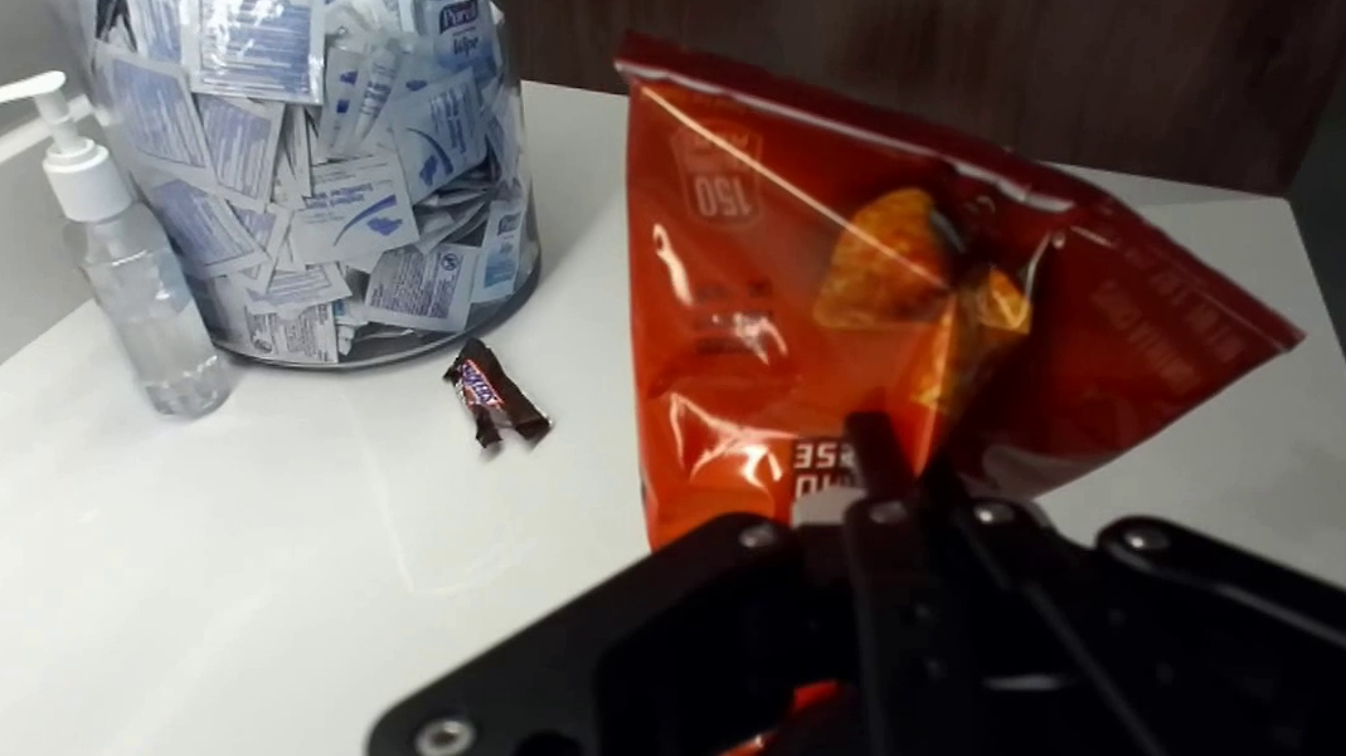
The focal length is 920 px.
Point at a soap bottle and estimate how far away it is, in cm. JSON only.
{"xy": [154, 289], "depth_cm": 45.8}
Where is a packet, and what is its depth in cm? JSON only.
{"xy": [709, 300], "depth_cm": 17.1}
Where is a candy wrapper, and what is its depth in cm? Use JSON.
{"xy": [492, 398], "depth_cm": 49.0}
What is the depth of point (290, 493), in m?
0.460
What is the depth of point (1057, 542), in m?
0.121
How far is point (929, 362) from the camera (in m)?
0.151
